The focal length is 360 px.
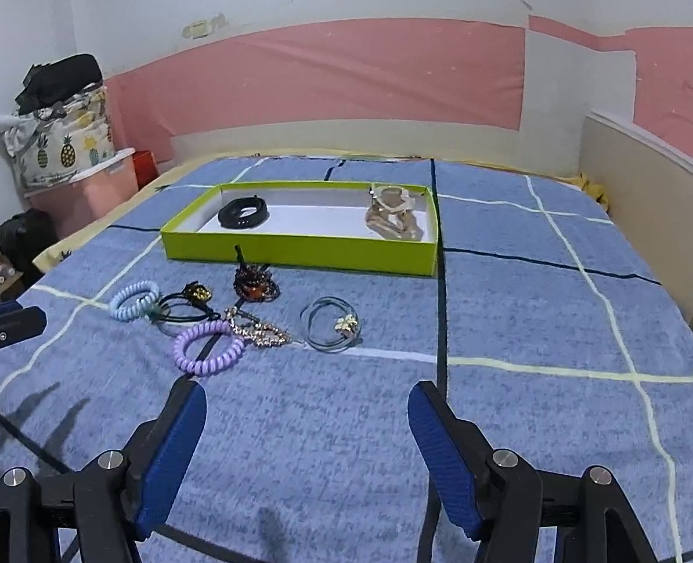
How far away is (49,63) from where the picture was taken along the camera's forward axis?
93.8cm

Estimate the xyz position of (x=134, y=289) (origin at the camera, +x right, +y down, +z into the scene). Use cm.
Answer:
(-20.1, 0.6, 29.9)

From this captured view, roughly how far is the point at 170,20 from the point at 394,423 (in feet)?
6.556

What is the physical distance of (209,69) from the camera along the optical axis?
143.5 cm

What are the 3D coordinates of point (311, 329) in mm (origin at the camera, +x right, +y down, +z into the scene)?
(-25, 35, 260)

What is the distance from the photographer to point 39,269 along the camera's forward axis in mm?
927

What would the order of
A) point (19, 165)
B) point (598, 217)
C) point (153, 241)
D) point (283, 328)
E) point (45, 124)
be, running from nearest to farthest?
point (283, 328) → point (153, 241) → point (598, 217) → point (45, 124) → point (19, 165)

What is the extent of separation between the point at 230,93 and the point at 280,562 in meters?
1.804

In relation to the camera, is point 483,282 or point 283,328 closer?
point 283,328

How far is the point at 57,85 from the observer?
927mm

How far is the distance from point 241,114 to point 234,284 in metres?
1.556

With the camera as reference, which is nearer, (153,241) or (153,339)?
(153,339)

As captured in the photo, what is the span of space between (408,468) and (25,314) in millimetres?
239

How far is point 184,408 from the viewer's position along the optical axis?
0.087 m

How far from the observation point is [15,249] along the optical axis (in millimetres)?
1044

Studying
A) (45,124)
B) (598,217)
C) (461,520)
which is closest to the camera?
(461,520)

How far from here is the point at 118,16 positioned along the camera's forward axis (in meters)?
1.273

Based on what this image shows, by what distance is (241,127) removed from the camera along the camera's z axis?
5.227ft

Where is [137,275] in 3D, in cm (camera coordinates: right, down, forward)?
(-21.6, -0.8, 32.7)

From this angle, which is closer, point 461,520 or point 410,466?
point 461,520

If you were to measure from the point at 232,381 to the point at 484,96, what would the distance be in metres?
1.502

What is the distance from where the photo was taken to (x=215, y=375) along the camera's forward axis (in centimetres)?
21.9

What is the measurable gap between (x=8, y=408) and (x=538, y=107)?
1.715 meters
